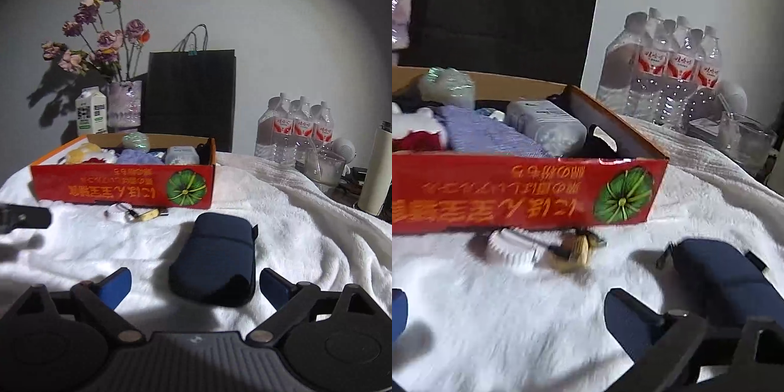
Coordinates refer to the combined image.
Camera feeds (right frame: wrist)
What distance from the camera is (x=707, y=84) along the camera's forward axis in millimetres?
704

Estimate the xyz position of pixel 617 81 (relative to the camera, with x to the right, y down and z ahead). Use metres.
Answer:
(0.062, -0.220, 0.714)

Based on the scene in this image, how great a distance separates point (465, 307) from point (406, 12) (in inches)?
18.55

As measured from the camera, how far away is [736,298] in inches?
9.54

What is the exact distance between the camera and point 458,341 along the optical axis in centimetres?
20.1

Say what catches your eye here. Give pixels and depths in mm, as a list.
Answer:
- purple cloth (481, 133): 349 mm
- red cardboard box (460, 191): 257 mm
- white pack (547, 119): 397 mm
- navy pouch (735, 283): 257 mm

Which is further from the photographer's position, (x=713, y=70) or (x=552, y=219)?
(x=713, y=70)

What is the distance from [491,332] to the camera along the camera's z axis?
0.21 meters

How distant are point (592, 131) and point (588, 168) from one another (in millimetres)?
165

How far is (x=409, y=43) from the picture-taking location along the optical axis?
1.641 ft

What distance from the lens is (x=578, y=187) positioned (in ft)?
0.98

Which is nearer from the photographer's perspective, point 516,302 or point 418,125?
point 516,302

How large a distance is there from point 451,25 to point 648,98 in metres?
0.40

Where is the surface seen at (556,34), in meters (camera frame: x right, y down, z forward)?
(-0.040, -0.243, 0.537)

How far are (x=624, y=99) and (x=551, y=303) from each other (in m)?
0.57

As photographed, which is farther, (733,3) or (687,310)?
(733,3)

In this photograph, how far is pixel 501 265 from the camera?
264 mm

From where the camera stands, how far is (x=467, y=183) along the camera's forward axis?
0.838ft
